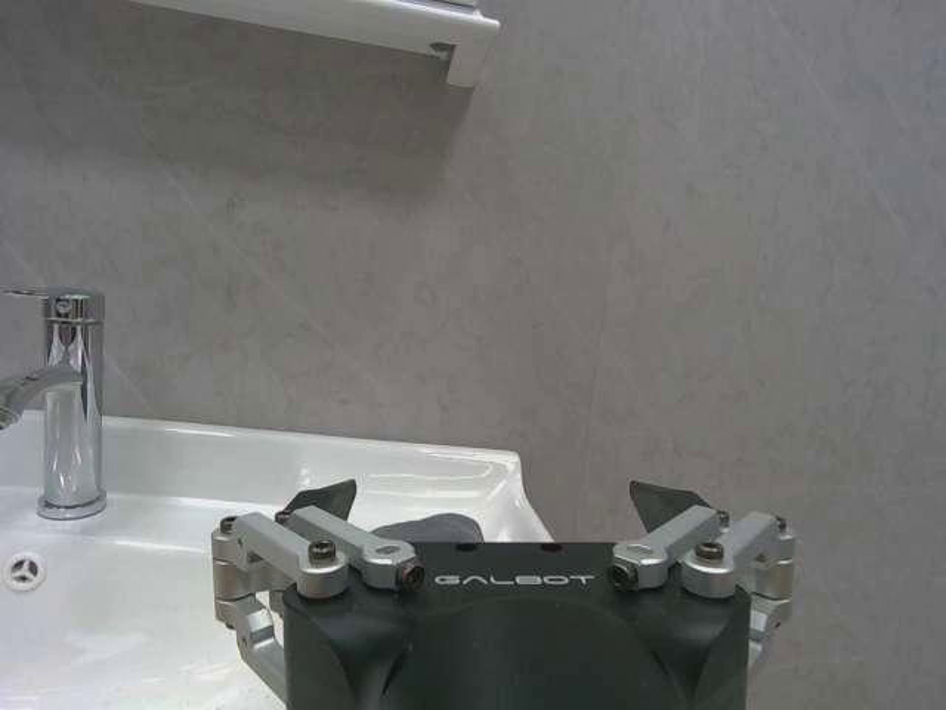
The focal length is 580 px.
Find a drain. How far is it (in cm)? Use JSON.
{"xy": [24, 570], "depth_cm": 43.9}
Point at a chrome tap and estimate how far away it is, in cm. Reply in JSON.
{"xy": [74, 311], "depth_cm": 45.4}
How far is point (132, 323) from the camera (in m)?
0.550
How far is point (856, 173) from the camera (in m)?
0.633
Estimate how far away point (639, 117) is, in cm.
59.6
